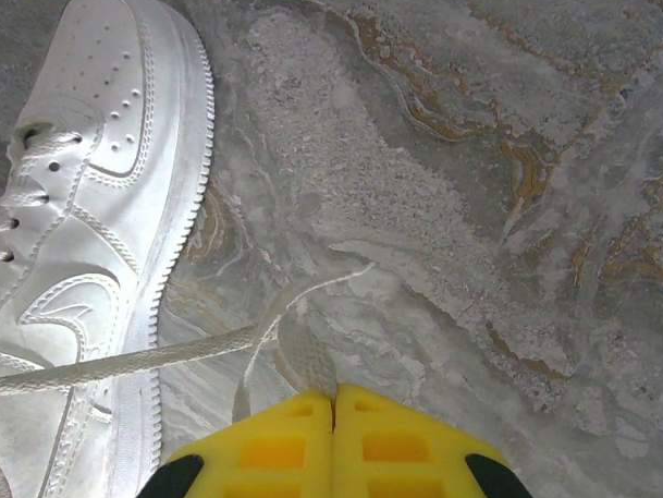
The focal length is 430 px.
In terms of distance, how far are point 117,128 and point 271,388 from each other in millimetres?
141

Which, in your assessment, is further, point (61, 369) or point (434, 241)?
point (434, 241)

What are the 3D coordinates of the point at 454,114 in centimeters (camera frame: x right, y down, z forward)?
(5.7, -6.2, 19.5)

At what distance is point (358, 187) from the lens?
0.678 feet

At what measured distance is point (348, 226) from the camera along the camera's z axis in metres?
0.208

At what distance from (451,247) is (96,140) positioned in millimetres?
157

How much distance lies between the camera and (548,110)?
18.5cm

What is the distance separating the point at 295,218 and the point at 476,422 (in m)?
0.127

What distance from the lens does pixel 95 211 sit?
0.568 ft

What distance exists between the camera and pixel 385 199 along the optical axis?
203mm

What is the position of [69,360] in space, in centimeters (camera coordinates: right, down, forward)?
(-10.4, 4.4, 16.7)

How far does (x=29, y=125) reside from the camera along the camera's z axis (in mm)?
174

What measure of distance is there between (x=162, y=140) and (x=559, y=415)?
212mm

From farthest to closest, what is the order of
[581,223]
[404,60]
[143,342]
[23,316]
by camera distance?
[143,342] > [404,60] > [581,223] > [23,316]

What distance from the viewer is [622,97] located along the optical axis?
178 mm

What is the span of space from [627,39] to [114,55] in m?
0.217

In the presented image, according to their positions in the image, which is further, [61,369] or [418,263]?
[418,263]

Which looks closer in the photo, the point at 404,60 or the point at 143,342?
the point at 404,60

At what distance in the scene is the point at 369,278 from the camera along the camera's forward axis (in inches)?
8.06

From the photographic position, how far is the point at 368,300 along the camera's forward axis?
0.205 meters

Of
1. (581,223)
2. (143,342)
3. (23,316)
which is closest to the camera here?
(23,316)

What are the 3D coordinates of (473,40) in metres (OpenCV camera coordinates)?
(0.065, -0.096, 0.194)

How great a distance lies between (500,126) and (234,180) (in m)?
0.133
